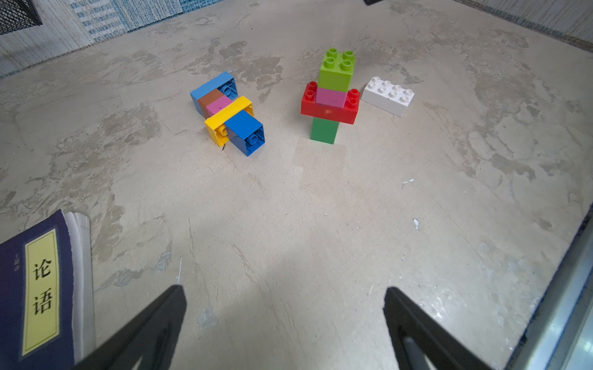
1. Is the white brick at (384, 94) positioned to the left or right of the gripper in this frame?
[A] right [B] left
[A]
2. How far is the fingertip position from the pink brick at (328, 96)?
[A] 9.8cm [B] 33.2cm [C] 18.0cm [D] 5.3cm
[C]
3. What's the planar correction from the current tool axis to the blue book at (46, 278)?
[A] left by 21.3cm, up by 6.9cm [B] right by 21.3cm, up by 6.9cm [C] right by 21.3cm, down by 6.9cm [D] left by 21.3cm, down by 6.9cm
[D]
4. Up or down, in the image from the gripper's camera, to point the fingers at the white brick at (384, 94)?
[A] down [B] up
[B]
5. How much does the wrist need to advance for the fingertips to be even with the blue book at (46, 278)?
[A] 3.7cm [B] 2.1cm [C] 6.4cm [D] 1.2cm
[C]
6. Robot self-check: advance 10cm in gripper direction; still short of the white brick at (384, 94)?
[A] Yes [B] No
[A]
